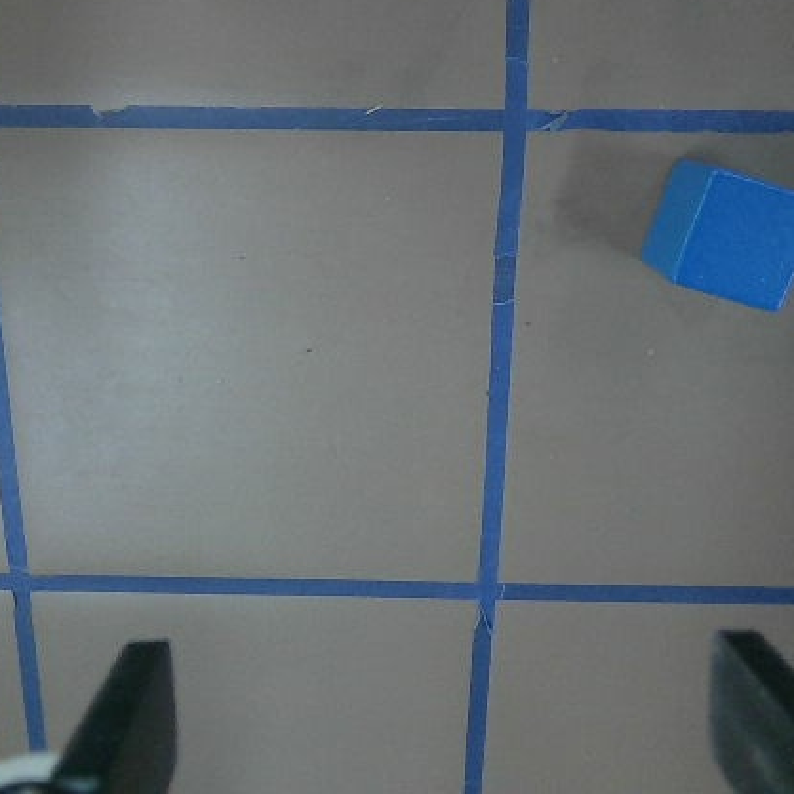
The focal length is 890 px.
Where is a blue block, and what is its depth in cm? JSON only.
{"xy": [730, 237], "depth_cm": 35.8}
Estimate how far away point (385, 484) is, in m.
0.447
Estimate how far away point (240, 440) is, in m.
0.441
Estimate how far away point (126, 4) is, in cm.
38.6
